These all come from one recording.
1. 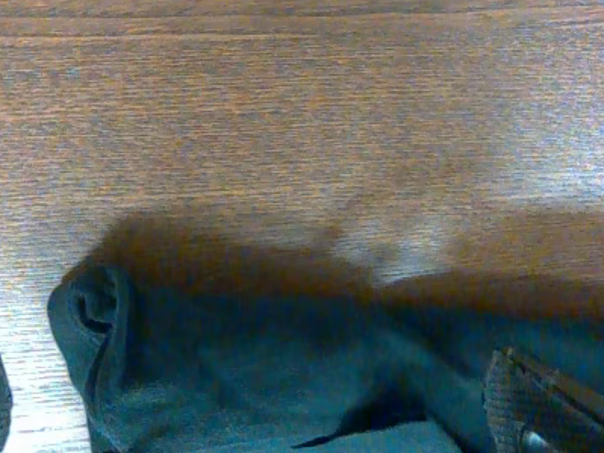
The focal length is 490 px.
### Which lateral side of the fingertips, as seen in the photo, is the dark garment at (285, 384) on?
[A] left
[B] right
B

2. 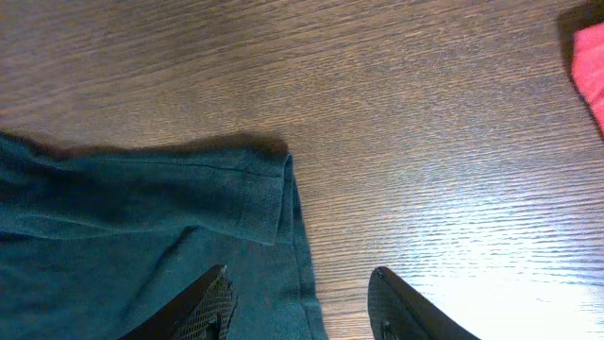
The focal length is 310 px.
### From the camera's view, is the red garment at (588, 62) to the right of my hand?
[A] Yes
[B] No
A

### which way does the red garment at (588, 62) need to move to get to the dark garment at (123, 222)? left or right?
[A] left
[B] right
A

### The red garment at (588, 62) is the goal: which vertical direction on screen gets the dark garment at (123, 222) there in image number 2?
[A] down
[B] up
B

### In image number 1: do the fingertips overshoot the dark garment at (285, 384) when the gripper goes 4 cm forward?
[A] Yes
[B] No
B

